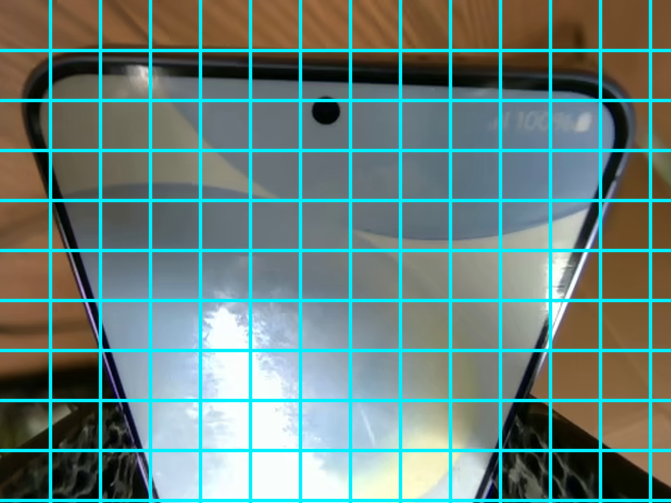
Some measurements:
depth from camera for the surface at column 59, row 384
45.6 cm

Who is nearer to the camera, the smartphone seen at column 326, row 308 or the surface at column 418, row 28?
the smartphone seen at column 326, row 308

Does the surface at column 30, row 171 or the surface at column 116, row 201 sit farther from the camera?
the surface at column 30, row 171

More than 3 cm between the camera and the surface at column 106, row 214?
yes

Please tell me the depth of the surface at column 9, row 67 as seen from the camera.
16.6 cm

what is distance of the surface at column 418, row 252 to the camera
6.6 cm

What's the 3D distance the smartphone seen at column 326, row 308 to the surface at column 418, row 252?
1.7 cm

